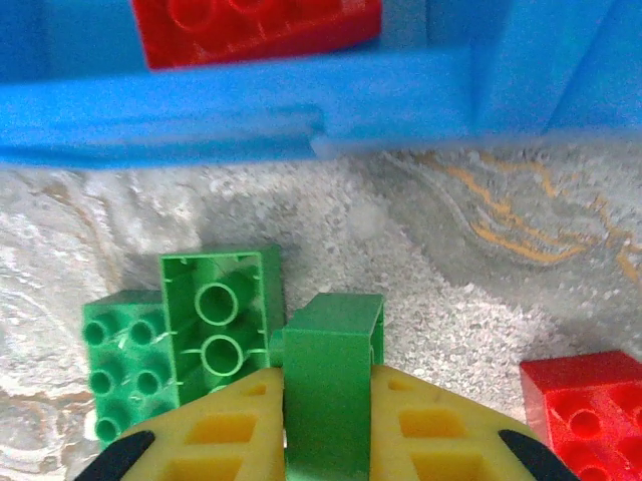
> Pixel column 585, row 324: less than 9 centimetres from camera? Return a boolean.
False
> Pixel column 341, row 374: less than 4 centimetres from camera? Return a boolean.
False
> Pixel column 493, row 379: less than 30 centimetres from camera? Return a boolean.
True
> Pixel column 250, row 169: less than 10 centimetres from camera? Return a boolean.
False
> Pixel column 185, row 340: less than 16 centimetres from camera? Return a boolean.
True
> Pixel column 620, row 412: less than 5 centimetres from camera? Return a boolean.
False
